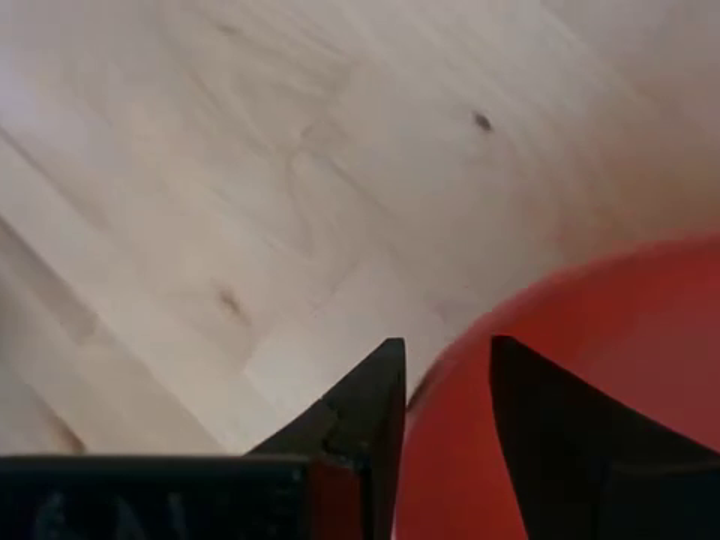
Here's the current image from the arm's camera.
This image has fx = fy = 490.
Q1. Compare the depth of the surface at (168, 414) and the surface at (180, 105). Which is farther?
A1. surface at (168, 414)

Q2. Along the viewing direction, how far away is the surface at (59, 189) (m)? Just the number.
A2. 0.248

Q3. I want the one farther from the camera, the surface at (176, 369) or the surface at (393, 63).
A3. surface at (176, 369)

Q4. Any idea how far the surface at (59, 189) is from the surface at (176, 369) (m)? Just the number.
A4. 0.105

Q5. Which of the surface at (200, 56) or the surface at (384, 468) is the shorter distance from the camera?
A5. surface at (384, 468)

